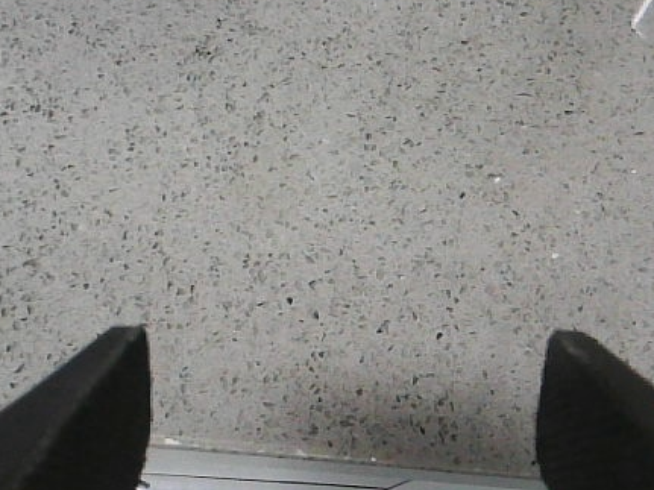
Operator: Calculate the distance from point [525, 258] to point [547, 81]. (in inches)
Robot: 3.1
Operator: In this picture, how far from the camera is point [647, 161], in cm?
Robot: 28.8
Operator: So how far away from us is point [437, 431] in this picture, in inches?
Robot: 9.7
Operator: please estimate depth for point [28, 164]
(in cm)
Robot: 27.0
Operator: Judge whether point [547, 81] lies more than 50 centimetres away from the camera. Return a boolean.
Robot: false
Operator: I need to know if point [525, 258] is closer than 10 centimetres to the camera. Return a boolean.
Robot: false
